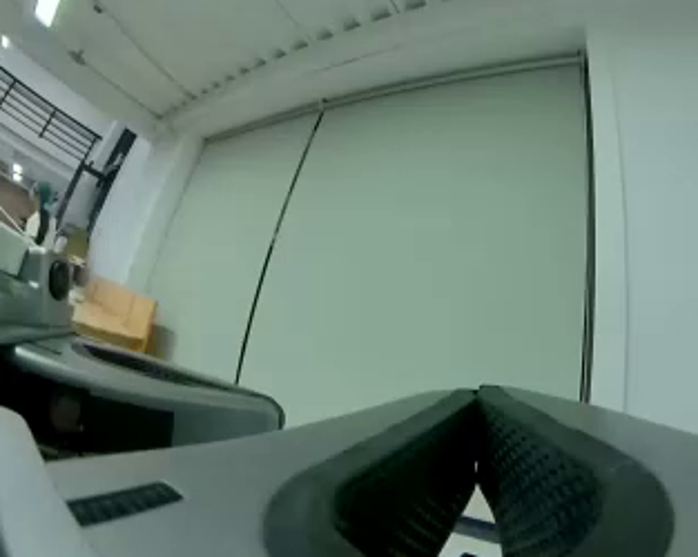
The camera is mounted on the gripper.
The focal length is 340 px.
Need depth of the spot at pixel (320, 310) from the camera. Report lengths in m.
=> Roughly 1.68 metres.
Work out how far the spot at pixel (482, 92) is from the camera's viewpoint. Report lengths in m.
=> Roughly 1.43 metres.
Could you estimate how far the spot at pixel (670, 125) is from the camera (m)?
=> Roughly 0.69 metres.
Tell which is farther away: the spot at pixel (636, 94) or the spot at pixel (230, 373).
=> The spot at pixel (230, 373).
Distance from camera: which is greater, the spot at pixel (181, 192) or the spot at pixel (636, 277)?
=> The spot at pixel (181, 192).
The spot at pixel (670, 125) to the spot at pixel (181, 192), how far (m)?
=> Roughly 3.58 metres.
